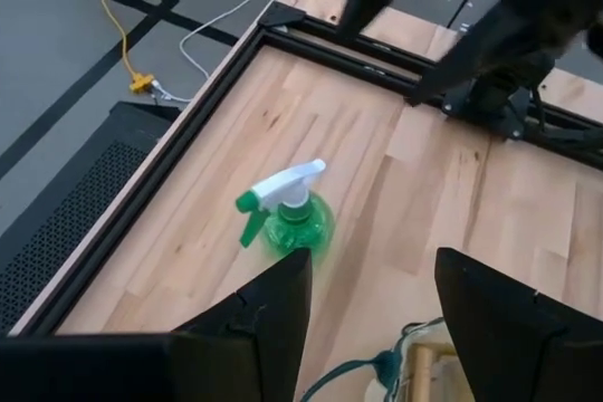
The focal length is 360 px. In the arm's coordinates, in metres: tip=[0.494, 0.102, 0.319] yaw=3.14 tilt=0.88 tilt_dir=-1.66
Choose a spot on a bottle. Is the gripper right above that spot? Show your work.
Bottle: pixel (287, 210)
Going straight down, the gripper lands at: (321, 371)
Gap right in the picture ≈ -0.043 m
Gap up in the picture ≈ 0.131 m
Picture right, in the arm's axes = (cos(yaw), sin(yaw)) = (cos(3.14), sin(3.14)) = (-1.000, 0.002)
Picture up, in the arm's axes = (-sin(yaw), cos(yaw)) = (-0.002, -1.000)
Move = gap right × picture right + gap up × picture up = -0.043 × (-1.000, 0.002) + 0.131 × (-0.002, -1.000) = (0.043, -0.131) m
Goal = tip + move = (0.494, 0.102) + (0.043, -0.131) = (0.537, -0.029) m
Distance to move = √(0.043² + (-0.131)²) = 0.138 m
Lined up (within 0.02 m)? 0.138 ≥ 0.02, so no
